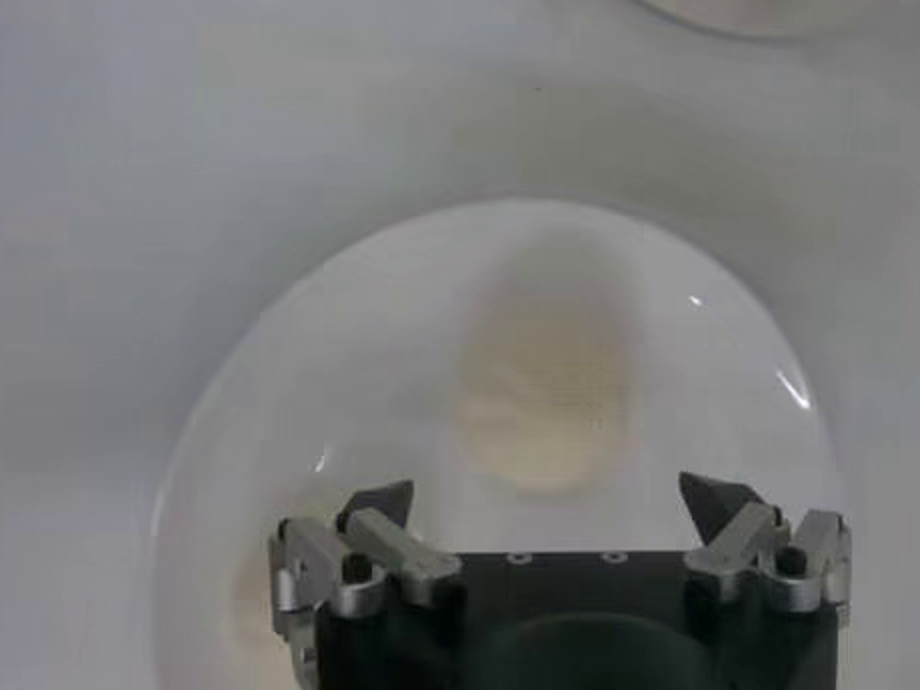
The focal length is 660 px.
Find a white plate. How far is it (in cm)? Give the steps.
Pixel: (389, 375)
Edges: (156, 522), (766, 315)
Apparent span = √((766 - 156)² + (522 - 315)²) = 644 px
Physical span ≈ 28.1 cm
Distance from the camera = focal length · physical span / apparent span = 660 · 28.1 / 644 = 28.8 cm
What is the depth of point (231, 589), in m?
0.270
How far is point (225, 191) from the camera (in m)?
0.274
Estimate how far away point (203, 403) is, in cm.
25.9
